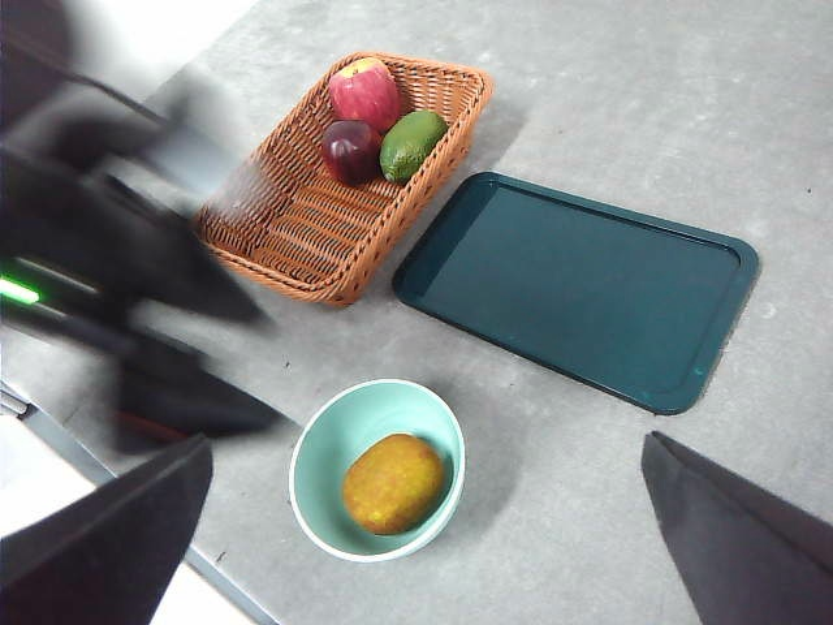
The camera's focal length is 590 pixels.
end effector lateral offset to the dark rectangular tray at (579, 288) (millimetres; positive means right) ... 124
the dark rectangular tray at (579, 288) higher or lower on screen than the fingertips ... higher
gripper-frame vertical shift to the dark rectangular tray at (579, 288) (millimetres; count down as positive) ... 84
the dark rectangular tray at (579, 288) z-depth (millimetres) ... 477
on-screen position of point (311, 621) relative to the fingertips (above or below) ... below
